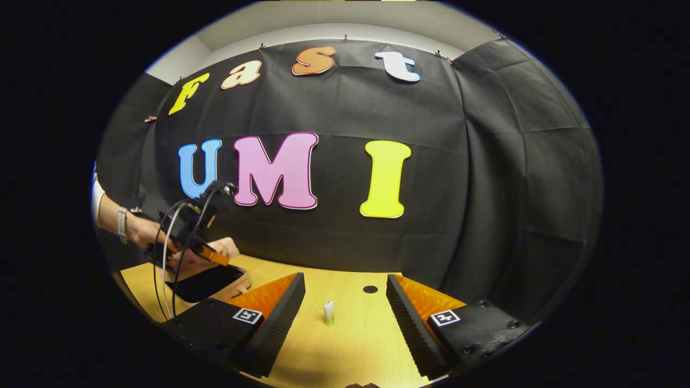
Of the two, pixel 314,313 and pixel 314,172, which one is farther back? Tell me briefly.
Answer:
Pixel 314,172 is farther.
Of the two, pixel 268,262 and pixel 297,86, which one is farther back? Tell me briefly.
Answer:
Pixel 268,262 is farther.
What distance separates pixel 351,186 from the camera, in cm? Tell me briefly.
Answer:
Close to 59.6 cm.
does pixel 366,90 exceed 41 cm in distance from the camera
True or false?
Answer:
true
